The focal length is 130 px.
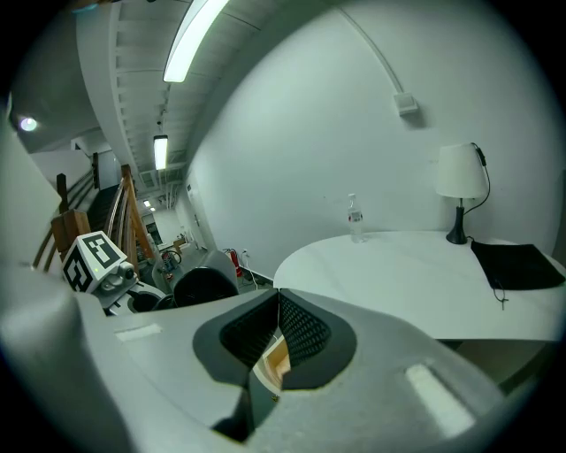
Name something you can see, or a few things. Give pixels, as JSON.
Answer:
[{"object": "drawer", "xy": [275, 362]}]

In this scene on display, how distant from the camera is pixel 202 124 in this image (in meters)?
1.525

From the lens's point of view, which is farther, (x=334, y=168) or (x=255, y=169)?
(x=255, y=169)

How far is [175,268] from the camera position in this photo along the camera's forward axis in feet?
9.639

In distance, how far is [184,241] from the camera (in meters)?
4.705

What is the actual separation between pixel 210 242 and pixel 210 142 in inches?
83.82

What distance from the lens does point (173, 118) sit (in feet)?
4.317

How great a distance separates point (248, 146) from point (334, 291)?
1.201 m

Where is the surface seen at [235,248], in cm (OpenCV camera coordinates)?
(-67.7, 36.2, 195.0)

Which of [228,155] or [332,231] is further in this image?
[228,155]

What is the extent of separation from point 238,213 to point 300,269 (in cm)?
121.5

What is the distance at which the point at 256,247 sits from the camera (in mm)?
1522

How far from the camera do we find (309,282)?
1.402ft

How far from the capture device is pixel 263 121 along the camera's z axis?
0.858 metres

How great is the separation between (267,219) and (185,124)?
2143mm

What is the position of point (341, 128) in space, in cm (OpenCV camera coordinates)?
(30.8, -48.2, 56.0)

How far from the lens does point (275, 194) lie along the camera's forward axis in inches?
40.71

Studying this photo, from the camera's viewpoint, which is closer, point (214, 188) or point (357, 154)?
point (357, 154)
